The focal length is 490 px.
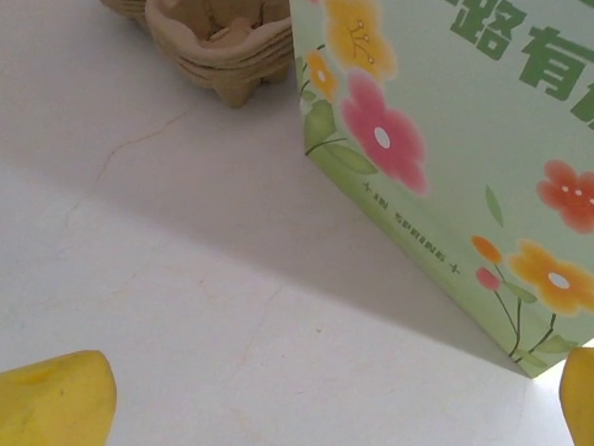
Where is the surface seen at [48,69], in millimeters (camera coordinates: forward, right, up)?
(410, -208, 129)

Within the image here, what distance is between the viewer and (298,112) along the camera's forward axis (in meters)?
0.375

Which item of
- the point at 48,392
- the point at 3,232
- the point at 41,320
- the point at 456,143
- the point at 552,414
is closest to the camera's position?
the point at 48,392

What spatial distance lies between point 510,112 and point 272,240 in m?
0.188

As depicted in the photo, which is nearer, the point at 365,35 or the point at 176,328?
the point at 365,35

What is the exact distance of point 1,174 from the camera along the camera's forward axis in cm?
35.4

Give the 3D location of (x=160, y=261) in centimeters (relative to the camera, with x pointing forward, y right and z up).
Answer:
(31.3, -8.6, -2.4)

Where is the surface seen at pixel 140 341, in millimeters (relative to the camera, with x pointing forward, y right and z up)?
(287, -89, -68)

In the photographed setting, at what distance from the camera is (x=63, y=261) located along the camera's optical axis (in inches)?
12.43

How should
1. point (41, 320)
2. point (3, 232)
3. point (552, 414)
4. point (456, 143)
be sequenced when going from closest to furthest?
point (456, 143) → point (552, 414) → point (41, 320) → point (3, 232)

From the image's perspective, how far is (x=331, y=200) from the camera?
1.089ft

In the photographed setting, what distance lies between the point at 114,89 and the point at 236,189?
5.75 inches

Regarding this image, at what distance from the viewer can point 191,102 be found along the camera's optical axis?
0.384 meters

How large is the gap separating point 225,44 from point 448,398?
296mm

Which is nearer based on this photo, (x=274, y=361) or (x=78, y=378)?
(x=78, y=378)

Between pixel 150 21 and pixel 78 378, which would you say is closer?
pixel 78 378

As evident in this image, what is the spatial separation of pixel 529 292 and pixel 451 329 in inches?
2.90

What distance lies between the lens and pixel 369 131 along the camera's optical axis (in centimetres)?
25.2

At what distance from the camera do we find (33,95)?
15.52 inches

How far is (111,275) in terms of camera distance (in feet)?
1.016

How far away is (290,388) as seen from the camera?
270 millimetres

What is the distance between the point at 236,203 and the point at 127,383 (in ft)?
0.418

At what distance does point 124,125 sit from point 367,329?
0.238 m
